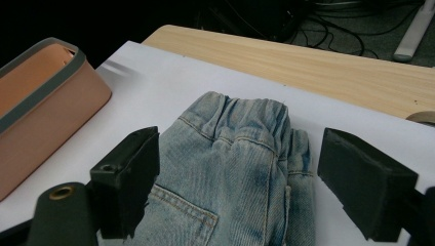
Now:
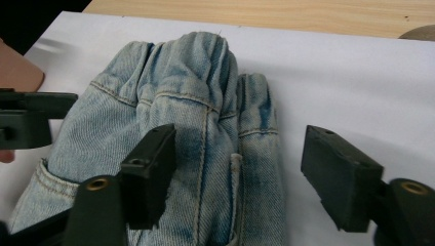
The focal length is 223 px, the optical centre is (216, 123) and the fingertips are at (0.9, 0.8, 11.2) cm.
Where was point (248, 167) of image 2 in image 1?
[291, 197]
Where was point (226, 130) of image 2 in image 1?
[280, 169]
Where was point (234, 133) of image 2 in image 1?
[285, 172]
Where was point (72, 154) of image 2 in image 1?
[166, 168]
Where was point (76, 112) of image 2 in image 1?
[169, 137]
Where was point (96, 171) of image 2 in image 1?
[183, 183]
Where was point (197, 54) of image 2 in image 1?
[268, 115]
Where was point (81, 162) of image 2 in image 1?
[172, 174]
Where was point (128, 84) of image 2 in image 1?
[209, 124]
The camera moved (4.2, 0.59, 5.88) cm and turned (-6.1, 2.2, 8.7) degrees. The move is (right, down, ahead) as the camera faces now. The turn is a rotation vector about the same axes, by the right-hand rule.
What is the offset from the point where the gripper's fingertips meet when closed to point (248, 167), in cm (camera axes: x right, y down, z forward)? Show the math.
Same point in image 1: (291, 197)
Lens distortion: small
Without the rotation = (291, 197) rotated by (6.1, -2.2, -8.7) degrees = (288, 160)
Disparity in x = 288 - 248 = 40 px
Pixels from centre = 288 - 216 = 72 px
Depth = (focal length × move right - pixels from centre × move ahead) / disparity = (223 × 4.2 - 72 × 5.88) / 40 = (936.6 - 423.36) / 40 = 513.24 / 40 = 12.8 cm
Right of the camera = (x - centre x) × depth / focal length = (248 - 216) × 12.8 / 223 = 1.8 cm
Down from the camera = (y - centre y) × depth / focal length = (167 - 123) × 12.8 / 223 = 2.5 cm
From the fingertips = (right, down, depth) - fingertips = (1.8, 2.5, 12.8) - (0.9, 0.8, 11.2) = (0.9, 1.7, 1.6) cm
Between the fingers? no
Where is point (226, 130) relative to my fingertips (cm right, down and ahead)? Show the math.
Same point in image 1: (280, 169)
Lens distortion: small
Without the rotation = (280, 169) rotated by (6.1, -2.2, -8.7) degrees = (274, 135)
Disparity in x = 274 - 226 = 48 px
Pixels from centre = 274 - 216 = 58 px
Depth = (focal length × move right - pixels from centre × move ahead) / disparity = (223 × 4.2 - 58 × 5.88) / 48 = (936.6 - 341.04) / 48 = 595.56 / 48 = 12.4 cm
Right of the camera = (x - centre x) × depth / focal length = (226 - 216) × 12.4 / 223 = 0.6 cm
Down from the camera = (y - centre y) × depth / focal length = (130 - 123) × 12.4 / 223 = 0.4 cm
From the fingertips = (right, down, depth) - fingertips = (0.6, 0.4, 12.4) - (0.9, 0.8, 11.2) = (-0.3, -0.4, 1.2) cm
Between the fingers? maybe
